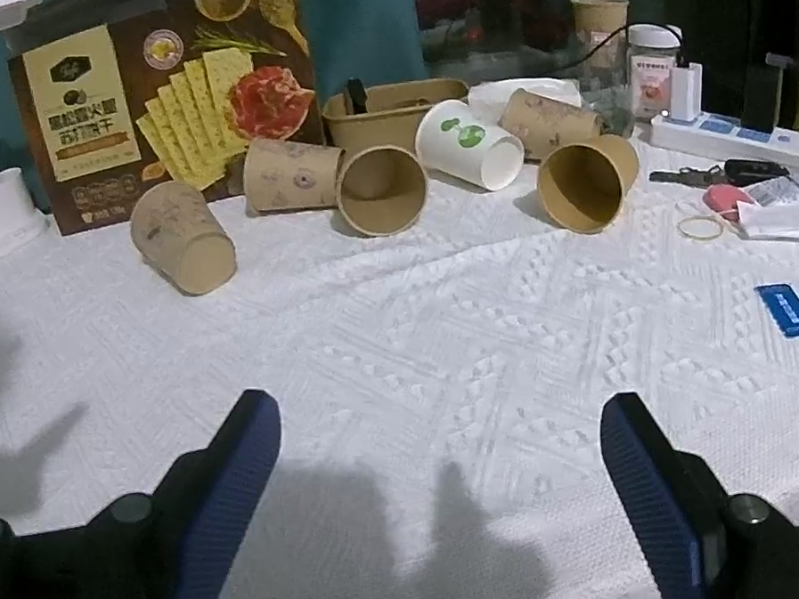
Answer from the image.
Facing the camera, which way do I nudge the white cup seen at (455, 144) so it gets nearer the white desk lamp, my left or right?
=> right
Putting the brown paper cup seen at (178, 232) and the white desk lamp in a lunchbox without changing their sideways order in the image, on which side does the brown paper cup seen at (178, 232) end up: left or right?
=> right
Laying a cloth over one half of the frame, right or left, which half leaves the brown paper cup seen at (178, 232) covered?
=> left
